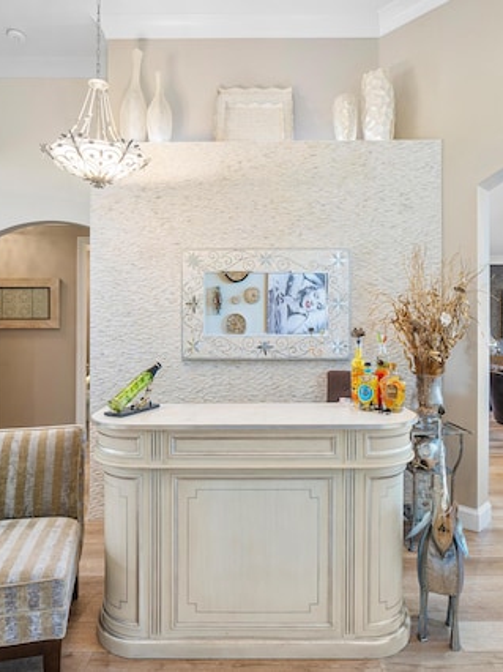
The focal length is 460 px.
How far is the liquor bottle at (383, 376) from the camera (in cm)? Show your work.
Edge pixels: (383, 333), (383, 409)
True span: about 35.1 cm
Span in the image = 409 - 333 = 76 px
Distance from the camera = focal length * true span / span in the image = 460 * 35.1 / 76 = 212.4 cm
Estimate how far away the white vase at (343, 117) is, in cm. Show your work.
Edge pixels: (344, 93), (346, 141)
True span: about 35.1 cm
Span in the image = sqrt((346 - 344)^2 + (141 - 93)^2) = 48 px
Distance from the camera = focal length * true span / span in the image = 460 * 35.1 / 48 = 336.4 cm
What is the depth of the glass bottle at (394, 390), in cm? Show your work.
Edge pixels: (392, 363), (392, 412)
True span: about 22.1 cm
Span in the image = 412 - 363 = 49 px
Distance from the camera = focal length * true span / span in the image = 460 * 22.1 / 49 = 207.5 cm
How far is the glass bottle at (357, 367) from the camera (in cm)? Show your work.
Edge pixels: (361, 332), (354, 403)
True span: about 35.2 cm
Span in the image = sqrt((361 - 354)^2 + (403 - 332)^2) = 71 px
Distance from the camera = focal length * true span / span in the image = 460 * 35.2 / 71 = 228.1 cm
